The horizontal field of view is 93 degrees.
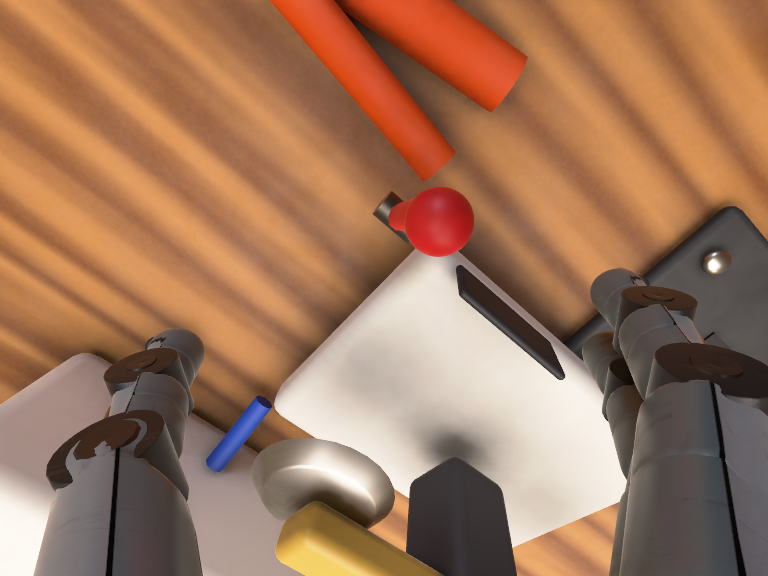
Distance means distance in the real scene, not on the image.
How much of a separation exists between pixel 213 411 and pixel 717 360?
0.348 metres

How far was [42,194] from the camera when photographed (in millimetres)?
260

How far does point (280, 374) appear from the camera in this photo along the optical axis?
0.311 m

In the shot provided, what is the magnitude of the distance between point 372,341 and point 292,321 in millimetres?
84

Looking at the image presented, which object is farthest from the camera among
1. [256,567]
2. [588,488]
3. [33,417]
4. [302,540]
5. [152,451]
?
[588,488]

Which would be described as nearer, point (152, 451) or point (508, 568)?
point (152, 451)

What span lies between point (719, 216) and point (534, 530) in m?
0.282

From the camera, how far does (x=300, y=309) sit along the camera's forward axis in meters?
0.289

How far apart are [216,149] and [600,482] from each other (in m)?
0.367

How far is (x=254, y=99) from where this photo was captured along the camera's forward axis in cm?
23.6

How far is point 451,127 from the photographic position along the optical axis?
0.241 m

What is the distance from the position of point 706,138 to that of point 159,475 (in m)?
0.334

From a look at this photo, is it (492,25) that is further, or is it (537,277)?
(537,277)

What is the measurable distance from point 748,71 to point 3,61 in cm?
46.3

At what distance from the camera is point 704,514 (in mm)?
41

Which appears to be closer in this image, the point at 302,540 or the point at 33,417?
the point at 302,540

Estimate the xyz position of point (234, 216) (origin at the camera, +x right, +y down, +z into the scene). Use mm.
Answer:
(-107, -51, 264)

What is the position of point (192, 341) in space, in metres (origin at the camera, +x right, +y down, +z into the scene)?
(-0.064, 0.018, 0.124)

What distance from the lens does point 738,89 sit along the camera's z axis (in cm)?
23.1

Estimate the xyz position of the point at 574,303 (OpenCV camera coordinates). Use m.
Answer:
(0.147, 0.012, 0.284)

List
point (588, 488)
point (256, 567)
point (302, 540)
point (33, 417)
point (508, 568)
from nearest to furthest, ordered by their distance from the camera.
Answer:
point (302, 540) < point (508, 568) < point (33, 417) < point (256, 567) < point (588, 488)

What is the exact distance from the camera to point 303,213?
0.262m

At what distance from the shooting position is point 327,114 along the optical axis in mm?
239
